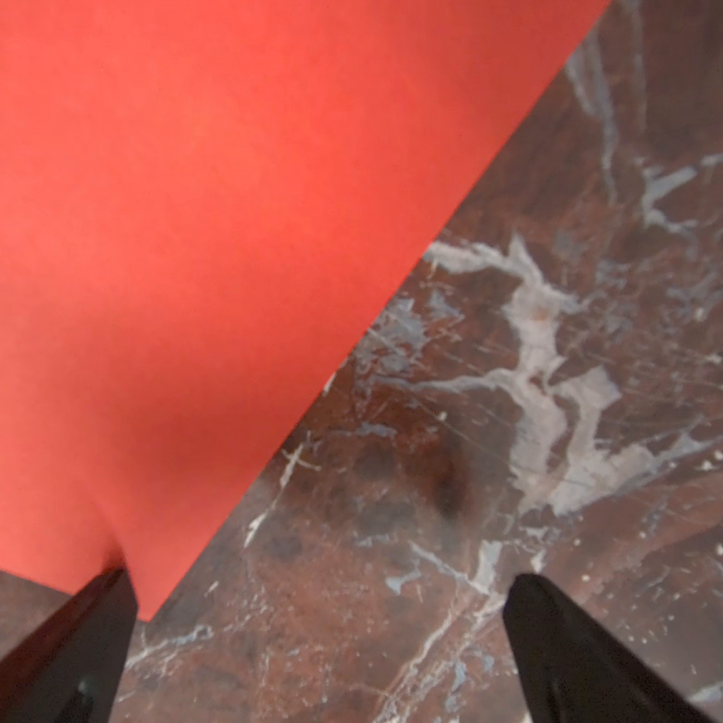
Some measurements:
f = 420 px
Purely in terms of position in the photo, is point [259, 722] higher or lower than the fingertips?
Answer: Lower.
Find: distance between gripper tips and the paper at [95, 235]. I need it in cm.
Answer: About 8.2 cm.
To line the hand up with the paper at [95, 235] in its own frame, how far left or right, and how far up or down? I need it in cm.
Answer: 3.7 cm left, then 7.3 cm up.
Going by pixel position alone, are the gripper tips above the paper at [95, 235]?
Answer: No.
